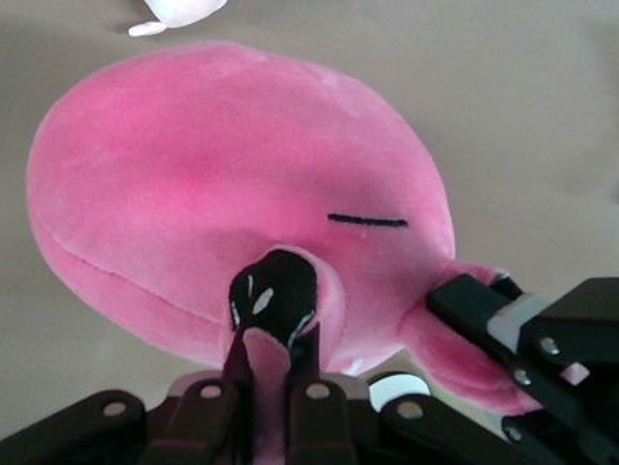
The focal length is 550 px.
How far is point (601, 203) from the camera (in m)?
0.844
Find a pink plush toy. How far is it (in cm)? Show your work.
Pixel: (191, 160)
Opposite edges: (28, 173), (452, 241)
Size in the image = √((452 − 28)² + (241 − 173)²) = 429 px
Actual size ≈ 16.1 cm
Distance from the camera = focal length × actual size ÷ size in the image = 550 × 16.1 ÷ 429 = 20.6 cm
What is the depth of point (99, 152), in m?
0.200
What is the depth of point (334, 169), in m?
0.202
